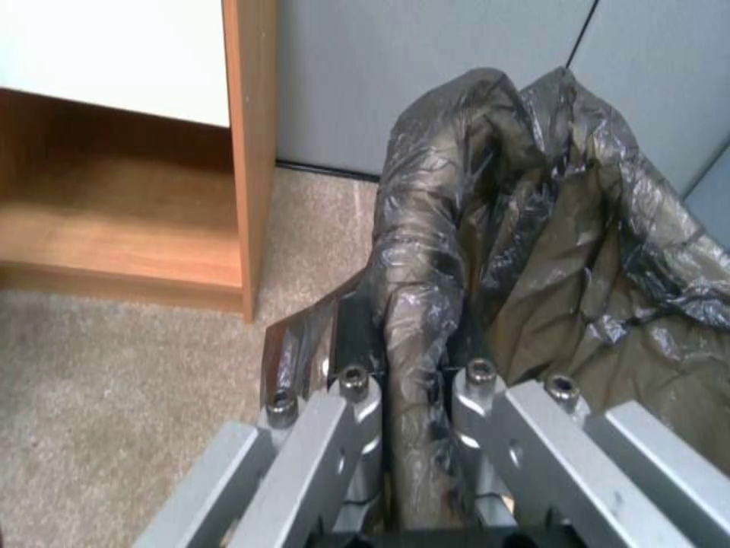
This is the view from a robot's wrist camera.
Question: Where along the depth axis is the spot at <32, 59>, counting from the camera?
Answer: Roughly 33.4 centimeters

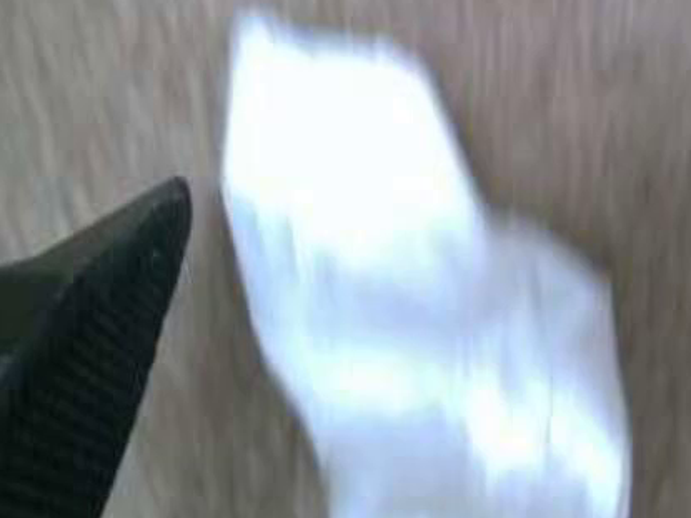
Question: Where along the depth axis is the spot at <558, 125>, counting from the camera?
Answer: Roughly 17.3 centimeters

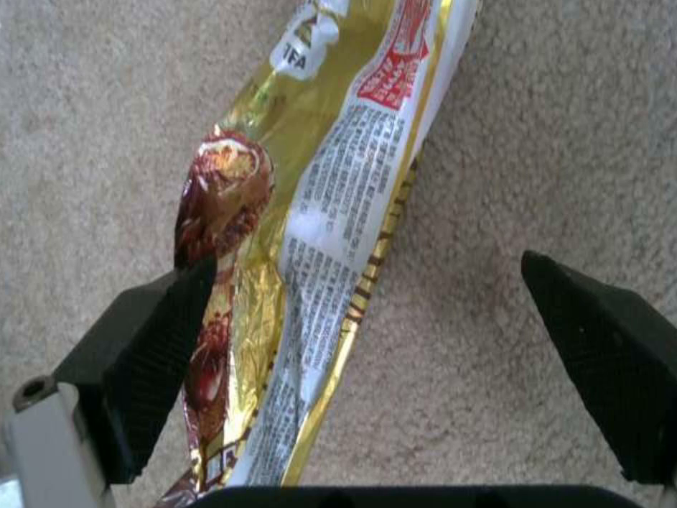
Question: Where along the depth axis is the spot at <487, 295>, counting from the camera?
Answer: Roughly 13.1 centimeters

